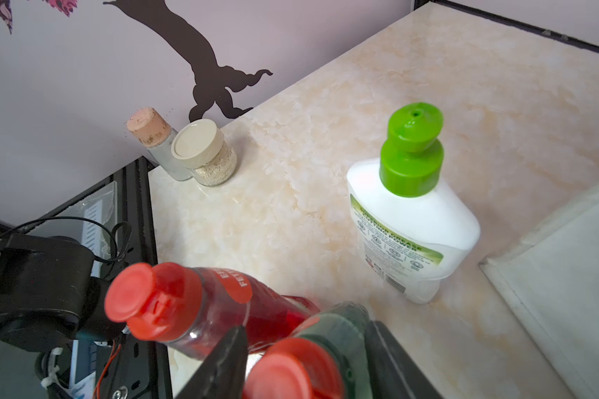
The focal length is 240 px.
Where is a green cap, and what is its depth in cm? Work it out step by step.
Position in the image: (412, 151)
Opposite edges: (409, 197), (415, 103)
Span in the image = √((415 - 409)² + (197 - 103)²) = 94 px
True span ≈ 4.4 cm
Distance = focal length · true span / span in the image = 240 · 4.4 / 94 = 11.2 cm
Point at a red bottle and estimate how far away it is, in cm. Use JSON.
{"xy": [179, 305], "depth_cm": 9.7}
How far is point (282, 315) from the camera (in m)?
0.149
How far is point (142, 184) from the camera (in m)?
0.466
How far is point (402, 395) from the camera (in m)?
0.063
